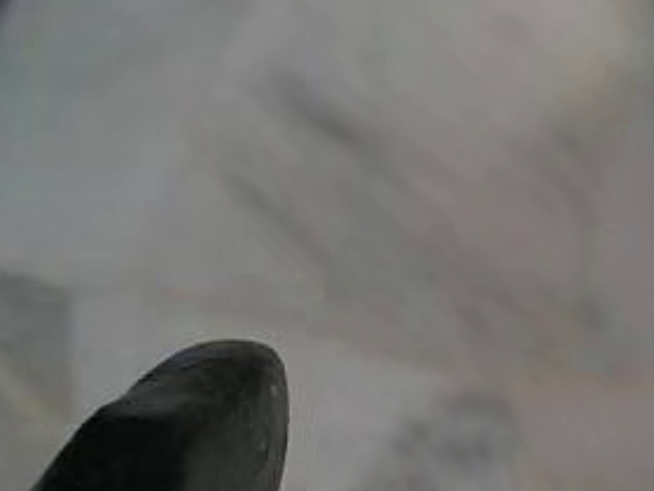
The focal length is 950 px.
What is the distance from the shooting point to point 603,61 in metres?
0.81

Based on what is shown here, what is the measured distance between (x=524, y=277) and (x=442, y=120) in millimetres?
149

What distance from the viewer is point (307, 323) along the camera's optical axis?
72.0 centimetres

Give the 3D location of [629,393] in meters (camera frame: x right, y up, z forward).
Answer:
(0.233, -0.114, 0.707)

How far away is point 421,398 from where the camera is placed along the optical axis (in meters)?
0.70

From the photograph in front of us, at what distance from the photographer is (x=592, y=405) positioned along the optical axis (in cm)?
70.3

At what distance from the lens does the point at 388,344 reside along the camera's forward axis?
0.71m

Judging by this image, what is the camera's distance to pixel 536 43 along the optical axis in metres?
0.81

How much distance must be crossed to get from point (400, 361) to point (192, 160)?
23.1 cm

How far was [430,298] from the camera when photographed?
725mm

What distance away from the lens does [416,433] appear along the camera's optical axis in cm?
69.8

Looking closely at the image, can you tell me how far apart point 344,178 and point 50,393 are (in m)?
0.27

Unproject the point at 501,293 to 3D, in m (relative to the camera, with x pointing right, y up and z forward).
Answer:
(0.135, -0.037, 0.727)

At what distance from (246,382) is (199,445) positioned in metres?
0.01

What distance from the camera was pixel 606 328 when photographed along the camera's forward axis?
0.72 meters

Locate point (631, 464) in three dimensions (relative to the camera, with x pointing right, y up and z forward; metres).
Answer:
(0.231, -0.166, 0.692)
